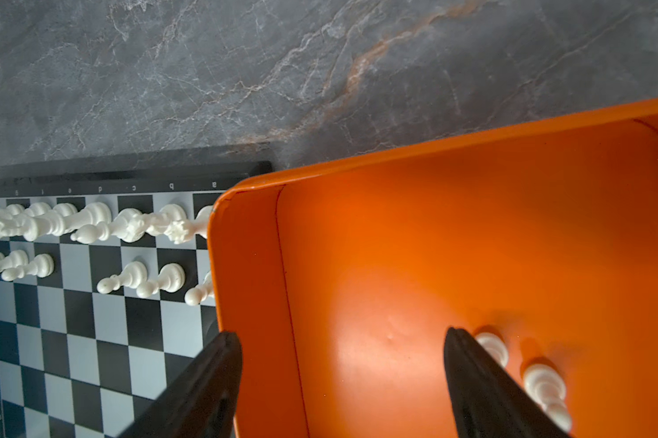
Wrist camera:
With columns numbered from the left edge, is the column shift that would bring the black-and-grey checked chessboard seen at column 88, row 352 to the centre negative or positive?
positive
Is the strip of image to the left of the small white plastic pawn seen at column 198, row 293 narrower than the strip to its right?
yes
